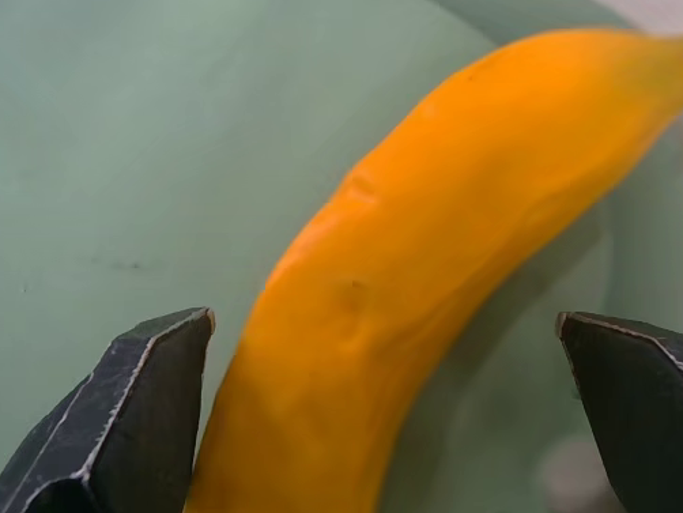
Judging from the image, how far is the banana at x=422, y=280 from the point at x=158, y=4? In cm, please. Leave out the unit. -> 12.1
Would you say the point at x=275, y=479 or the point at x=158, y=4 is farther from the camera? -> point at x=158, y=4
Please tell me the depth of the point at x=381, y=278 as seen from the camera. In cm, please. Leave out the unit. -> 8.6
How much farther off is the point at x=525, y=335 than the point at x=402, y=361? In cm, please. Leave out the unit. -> 2.2
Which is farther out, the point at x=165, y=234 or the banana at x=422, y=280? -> point at x=165, y=234
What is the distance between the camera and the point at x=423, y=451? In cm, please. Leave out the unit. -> 10.6
